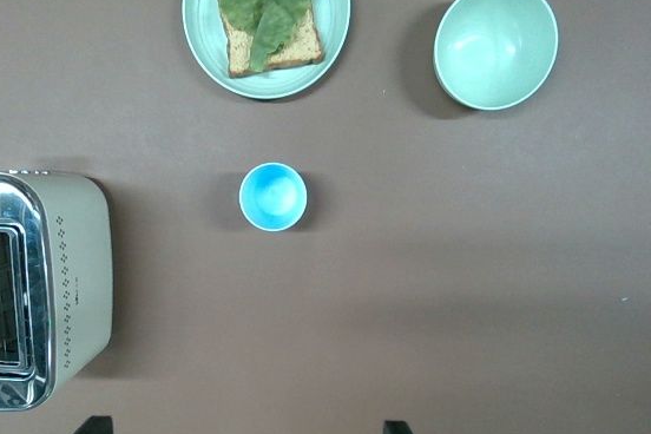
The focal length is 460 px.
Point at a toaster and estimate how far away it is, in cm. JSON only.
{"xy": [28, 231], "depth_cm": 43.9}
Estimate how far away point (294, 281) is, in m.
0.62
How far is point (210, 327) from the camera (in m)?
0.64
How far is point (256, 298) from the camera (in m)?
0.63
